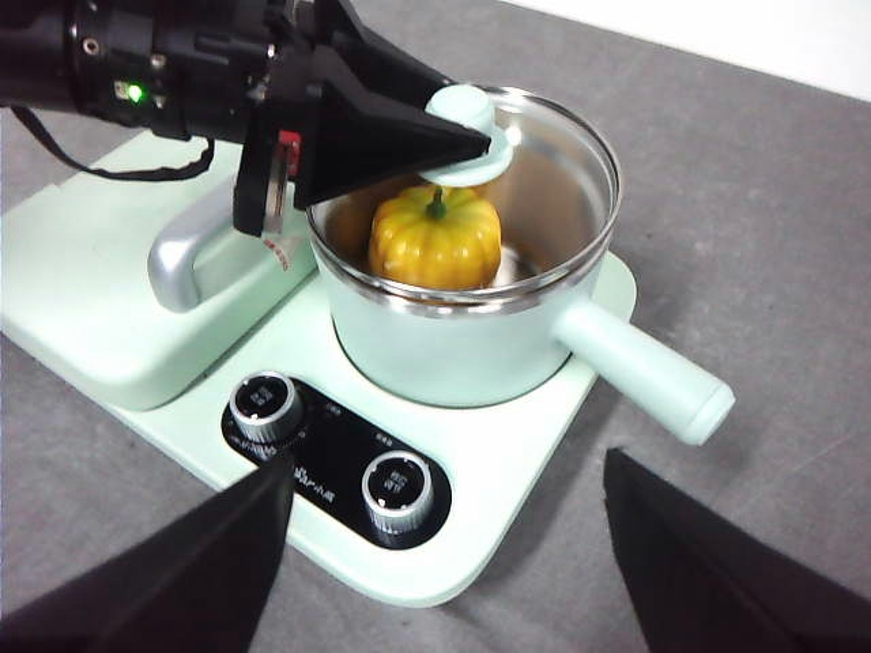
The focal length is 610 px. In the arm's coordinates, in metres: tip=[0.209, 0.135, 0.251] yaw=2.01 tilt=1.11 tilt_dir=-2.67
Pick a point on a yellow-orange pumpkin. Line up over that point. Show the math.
Yellow-orange pumpkin: pixel (436, 238)
Spot straight below the gripper: below the image
Error right in the image ≈ -0.014 m
Error up in the image ≈ 0.206 m
Image right, in the arm's axes = (cos(yaw), sin(yaw)) = (cos(2.01), sin(2.01)) = (-0.425, 0.905)
Image up, in the arm's axes = (-sin(yaw), cos(yaw)) = (-0.905, -0.425)
Move = error right × image right + error up × image up = -0.014 × (-0.425, 0.905) + 0.206 × (-0.905, -0.425) = (-0.180, -0.100) m
New position = tip + move = (0.209, 0.135) + (-0.180, -0.100) = (0.029, 0.035) m
Distance to move = √((-0.180)² + (-0.100)²) = 0.206 m
Lined up before the move (within 0.02 m)? 0.206 ≥ 0.02, so no
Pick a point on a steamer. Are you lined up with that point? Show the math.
Steamer: pixel (463, 357)
Spot straight below the gripper: below the image
Error right in the image ≈ 0.001 m
Error up in the image ≈ 0.123 m
Image right, in the arm's axes = (cos(yaw), sin(yaw)) = (cos(2.01), sin(2.01)) = (-0.425, 0.905)
Image up, in the arm's axes = (-sin(yaw), cos(yaw)) = (-0.905, -0.425)
Move = error right × image right + error up × image up = 0.001 × (-0.425, 0.905) + 0.123 × (-0.905, -0.425) = (-0.112, -0.051) m
New position = tip + move = (0.209, 0.135) + (-0.112, -0.051) = (0.097, 0.084) m
Distance to move = √((-0.112)² + (-0.051)²) = 0.123 m
Lined up (within 0.02 m)? 0.123 ≥ 0.02, so no
